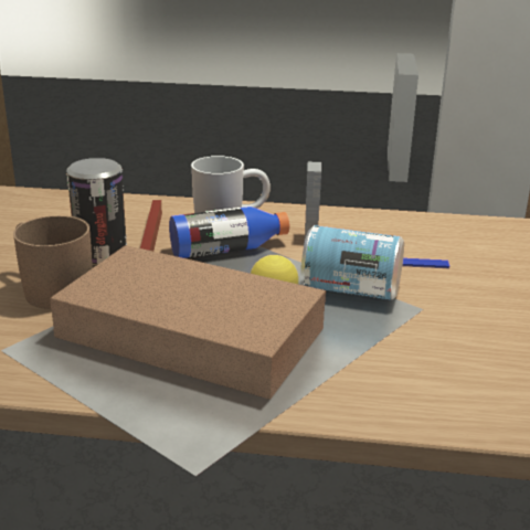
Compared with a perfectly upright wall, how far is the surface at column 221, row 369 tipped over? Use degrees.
approx. 0 deg
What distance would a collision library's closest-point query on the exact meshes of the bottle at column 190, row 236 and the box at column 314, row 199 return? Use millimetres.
approx. 22mm
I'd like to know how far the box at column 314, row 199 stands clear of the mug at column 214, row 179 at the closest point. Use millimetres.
approx. 65mm
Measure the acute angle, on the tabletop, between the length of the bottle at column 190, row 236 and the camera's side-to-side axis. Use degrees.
approx. 20 deg
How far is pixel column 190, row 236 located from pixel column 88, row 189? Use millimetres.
approx. 136mm
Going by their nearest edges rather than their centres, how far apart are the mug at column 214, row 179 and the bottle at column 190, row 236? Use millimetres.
approx. 24mm
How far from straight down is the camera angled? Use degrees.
approx. 63 deg
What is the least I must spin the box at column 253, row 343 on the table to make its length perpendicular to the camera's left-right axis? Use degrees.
approx. 66 deg
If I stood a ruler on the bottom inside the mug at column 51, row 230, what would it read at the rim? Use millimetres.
approx. 75mm
